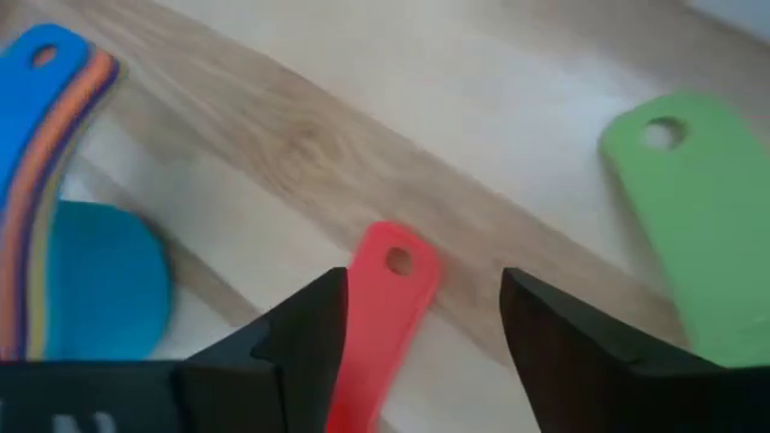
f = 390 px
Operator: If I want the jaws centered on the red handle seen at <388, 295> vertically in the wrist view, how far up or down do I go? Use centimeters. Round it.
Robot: Down: 2 cm.
